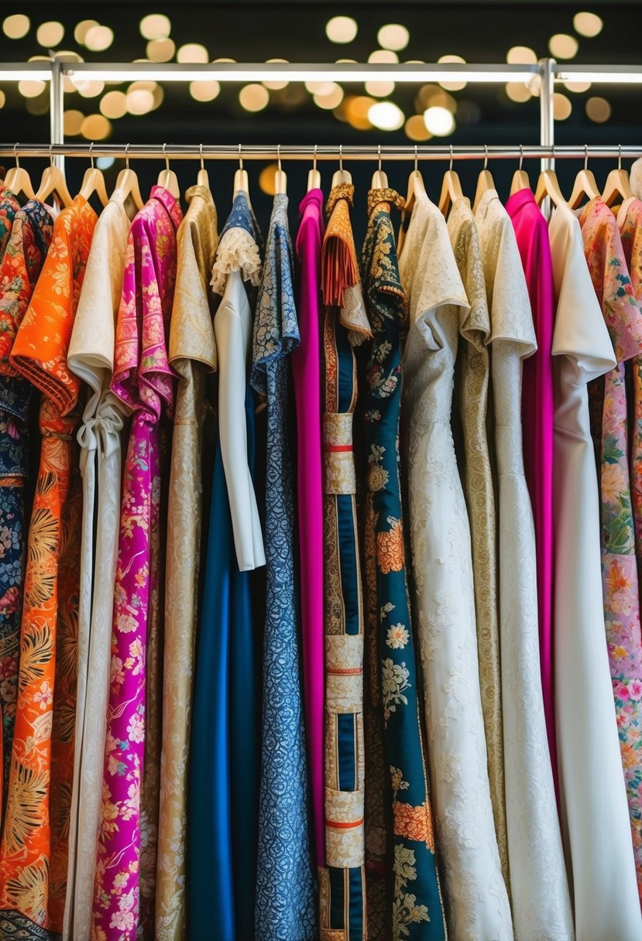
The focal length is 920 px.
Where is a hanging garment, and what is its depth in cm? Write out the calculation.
Pixel: (481, 499)
Endpoints: (462, 197), (509, 894)
Span in pixels = √((509 - 462)² + (894 - 197)²) = 699 px
Physical span ≈ 120.8 cm
Depth = focal length × physical span / span in pixels = 920 × 120.8 / 699 = 159.0 cm
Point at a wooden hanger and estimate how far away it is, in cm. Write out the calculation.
Pixel: (450, 187)
Endpoints: (444, 216), (452, 145)
Span in pixels = √((452 - 444)² + (216 - 145)²) = 71 px
Physical span ≈ 13.7 cm
Depth = focal length × physical span / span in pixels = 920 × 13.7 / 71 = 177.5 cm
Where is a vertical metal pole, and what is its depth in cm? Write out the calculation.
Pixel: (547, 110)
Endpoints: (546, 59), (547, 169)
Span in pixels = √((547 - 546)² + (169 - 59)²) = 110 px
Physical span ≈ 23.0 cm
Depth = focal length × physical span / span in pixels = 920 × 23.0 / 110 = 192.4 cm
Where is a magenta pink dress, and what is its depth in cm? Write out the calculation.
Pixel: (310, 491)
Endpoints: (310, 194), (319, 862)
Span in pixels = √((319 - 310)² + (862 - 194)²) = 668 px
Physical span ≈ 112.4 cm
Depth = focal length × physical span / span in pixels = 920 × 112.4 / 668 = 154.8 cm
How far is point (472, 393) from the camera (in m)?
1.610
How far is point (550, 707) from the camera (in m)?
1.572
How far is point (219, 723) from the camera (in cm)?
150.8
